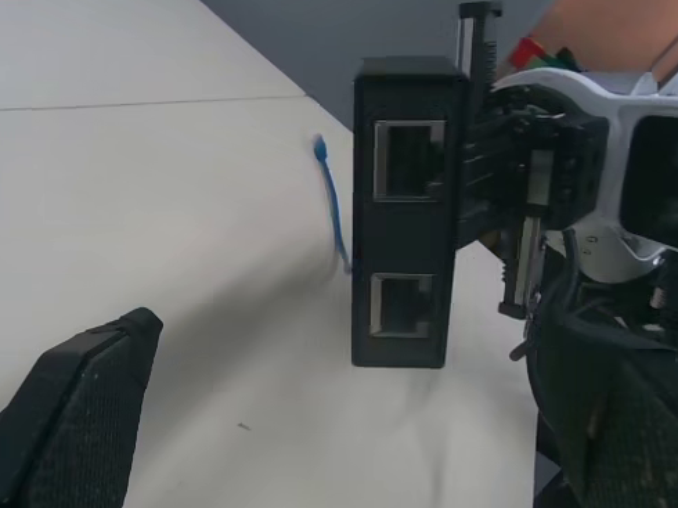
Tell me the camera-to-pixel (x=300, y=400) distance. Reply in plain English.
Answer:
27.3 cm or so.
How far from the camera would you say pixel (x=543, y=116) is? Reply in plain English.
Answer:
18.2 cm from the camera.
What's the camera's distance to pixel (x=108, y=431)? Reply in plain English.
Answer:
The depth is 7.4 cm.
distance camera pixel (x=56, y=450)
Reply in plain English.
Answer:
It's 5.9 cm away.
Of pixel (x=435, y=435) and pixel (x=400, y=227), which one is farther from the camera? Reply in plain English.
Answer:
Pixel (x=435, y=435), it's more distant.
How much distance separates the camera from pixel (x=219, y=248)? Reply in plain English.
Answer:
I'd estimate 32.4 cm.
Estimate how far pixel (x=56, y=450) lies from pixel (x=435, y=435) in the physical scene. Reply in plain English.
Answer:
approx 29.5 cm
